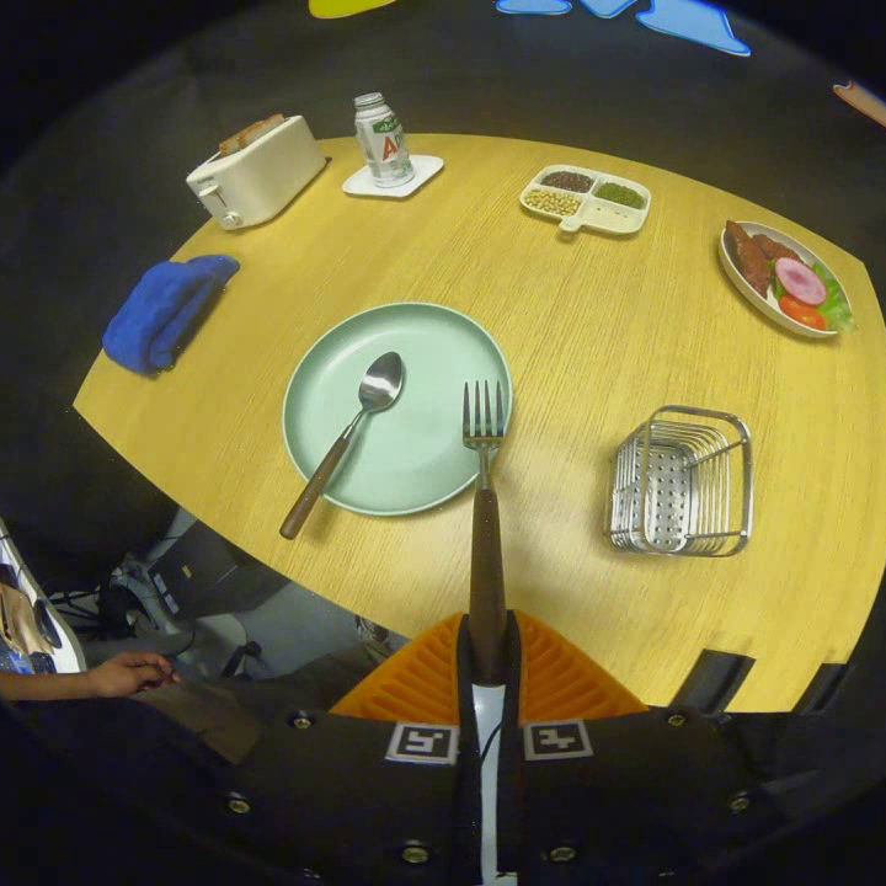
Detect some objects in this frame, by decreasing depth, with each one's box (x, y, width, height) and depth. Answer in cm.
1. white divided tray: [518, 164, 133, 71]; 40.5 cm
2. spoon with brown handle: [281, 352, 123, 187]; 35.2 cm
3. light green plate: [283, 303, 230, 213]; 34.5 cm
4. bowl of food: [717, 220, 136, 118]; 34.1 cm
5. metal wire basket: [609, 406, 144, 150]; 31.0 cm

